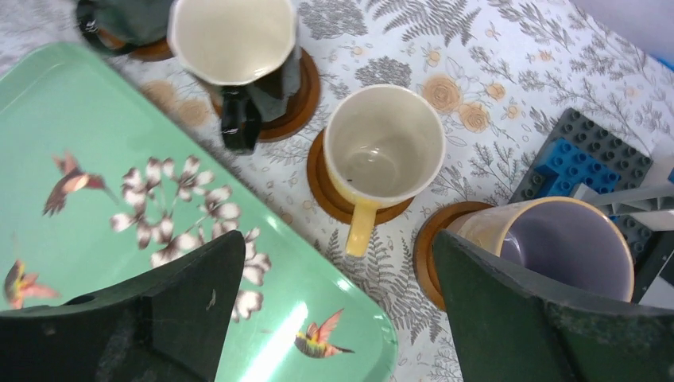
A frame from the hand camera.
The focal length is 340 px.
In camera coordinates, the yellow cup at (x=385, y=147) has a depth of 32.4cm.
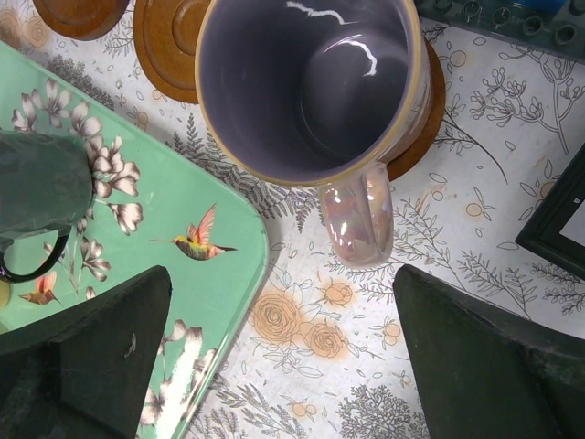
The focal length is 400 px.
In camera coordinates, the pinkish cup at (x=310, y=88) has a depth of 24.9cm.
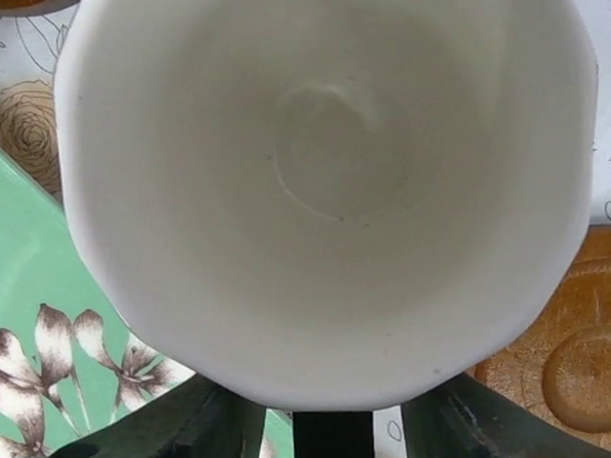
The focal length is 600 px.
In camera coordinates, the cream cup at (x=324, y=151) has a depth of 11.4cm.
